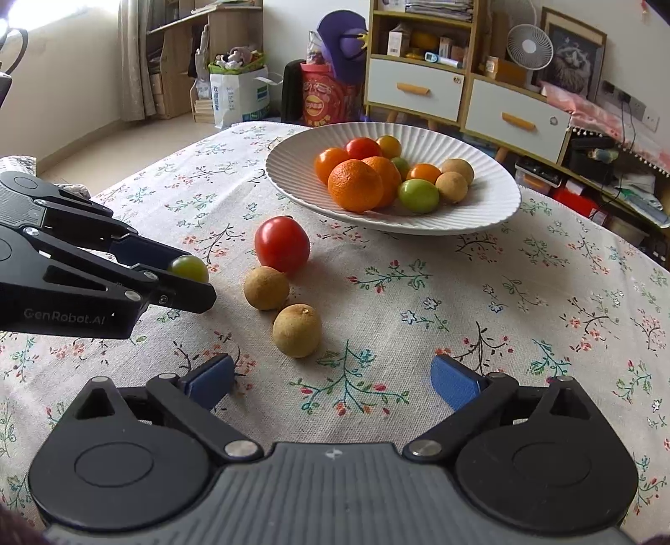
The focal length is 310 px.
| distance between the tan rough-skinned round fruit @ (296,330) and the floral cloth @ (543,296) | 17.4 cm |
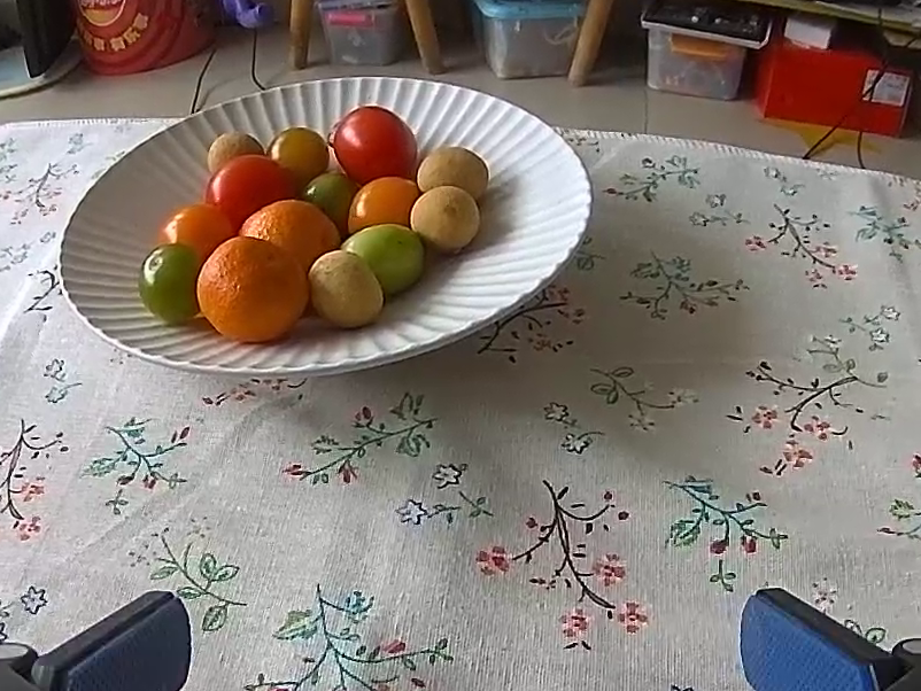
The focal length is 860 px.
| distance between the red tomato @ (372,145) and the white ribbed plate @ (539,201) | 7.4 cm |
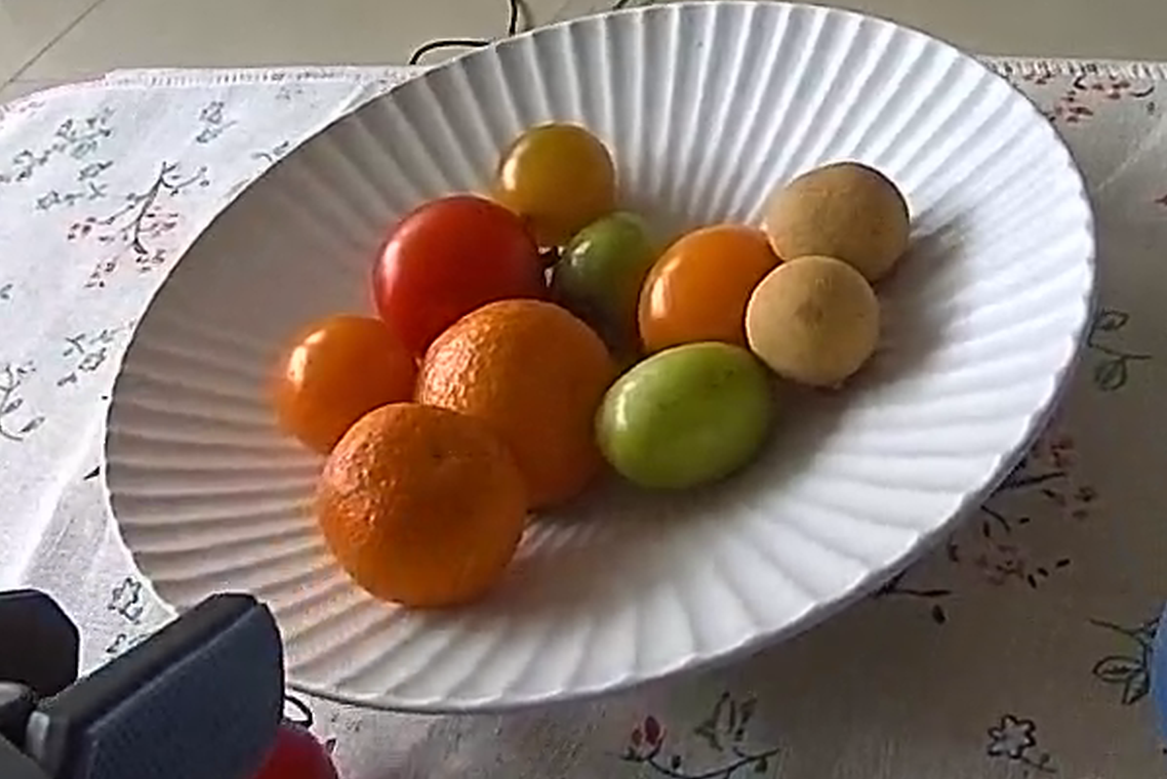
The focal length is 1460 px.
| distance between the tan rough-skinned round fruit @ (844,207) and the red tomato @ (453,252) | 8.1 cm |
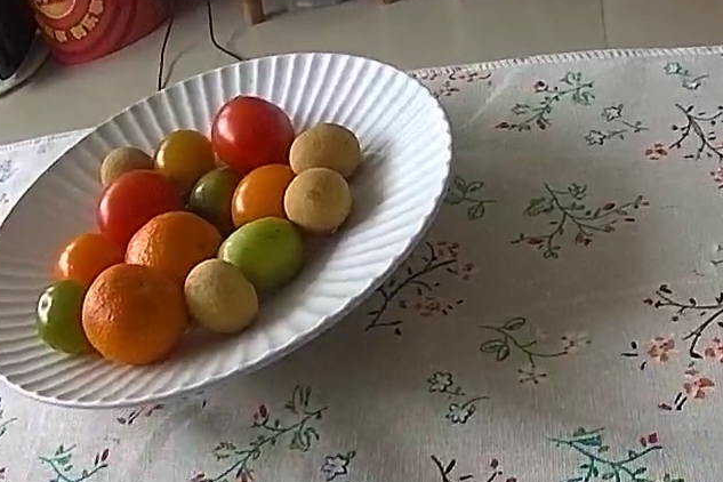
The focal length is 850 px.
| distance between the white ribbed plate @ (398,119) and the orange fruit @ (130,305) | 13.4 cm |
